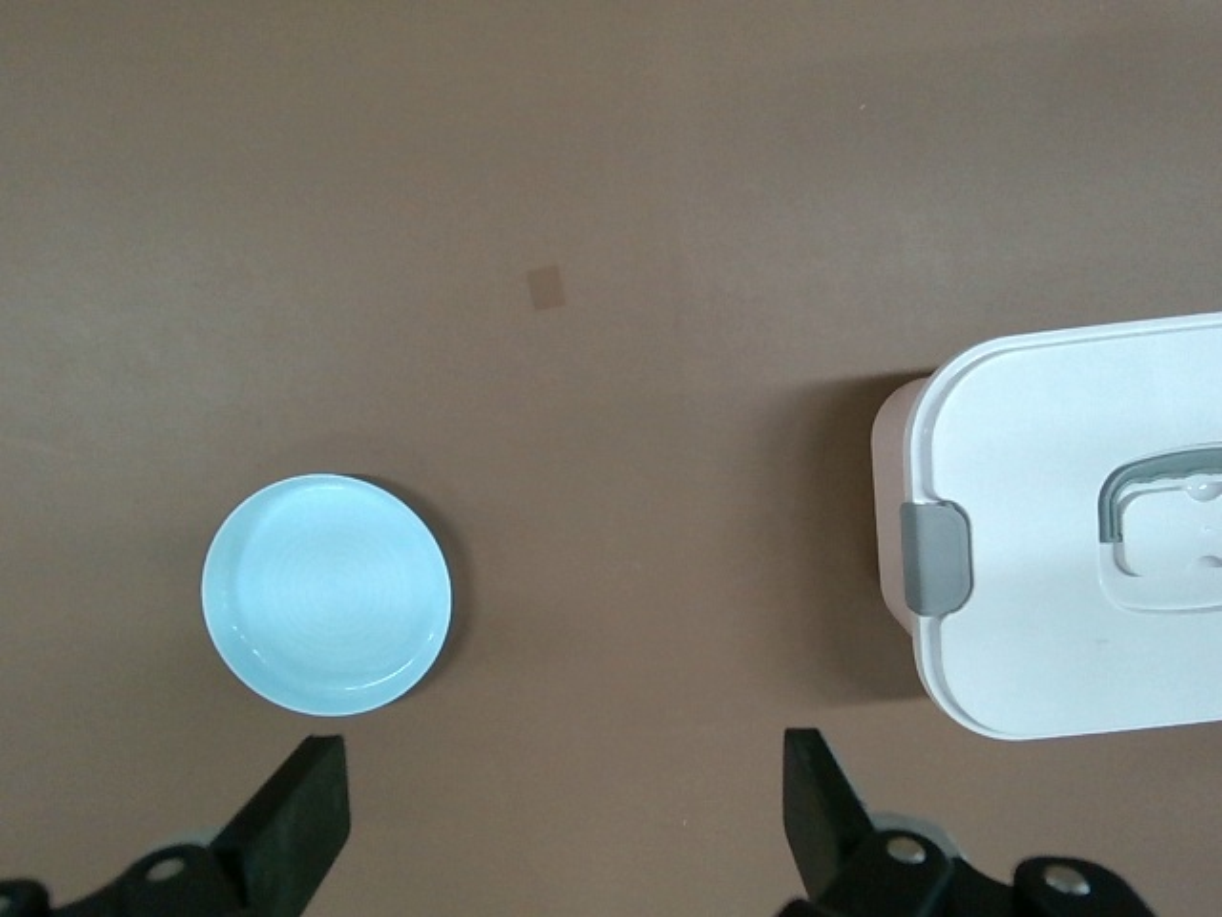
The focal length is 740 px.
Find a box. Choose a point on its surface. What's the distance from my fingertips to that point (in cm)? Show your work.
Where the fingertips would meet: pixel (570, 746), depth ≈ 16.4 cm
Box: pixel (1070, 526), depth ≈ 41.1 cm
Ahead = object depth - fingertip depth = 41.1 - 16.4 = 24.7 cm
Right of the fingertips ≈ 26.4 cm
Down from the fingertips ≈ -2.9 cm
Straight-line distance = √(ahead² + right² + down²) = √(24.7² + 26.4² + (-2.9)²) = 36.3 cm
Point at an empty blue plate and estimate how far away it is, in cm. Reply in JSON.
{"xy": [329, 616], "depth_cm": 56.8}
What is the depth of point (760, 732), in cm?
58.4
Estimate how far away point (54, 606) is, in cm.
56.8
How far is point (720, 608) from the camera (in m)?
0.572
